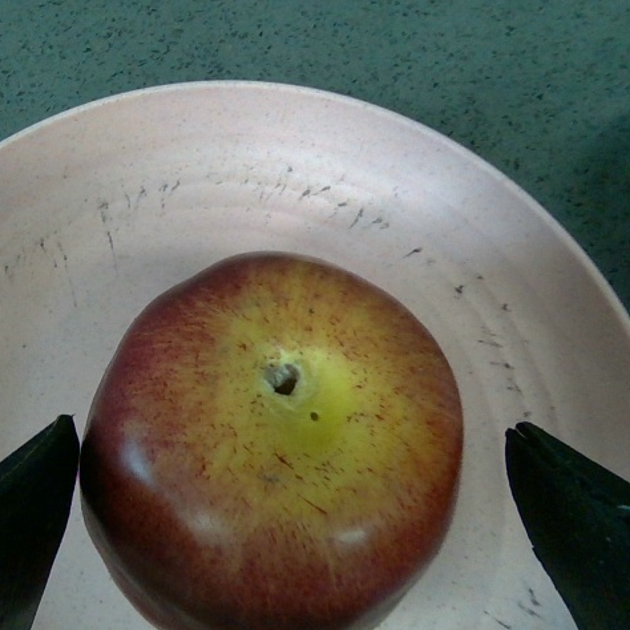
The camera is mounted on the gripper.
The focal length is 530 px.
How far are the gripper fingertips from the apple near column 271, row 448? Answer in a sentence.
The separation between the fingertips and the apple near column 271, row 448 measures 2.1 cm.
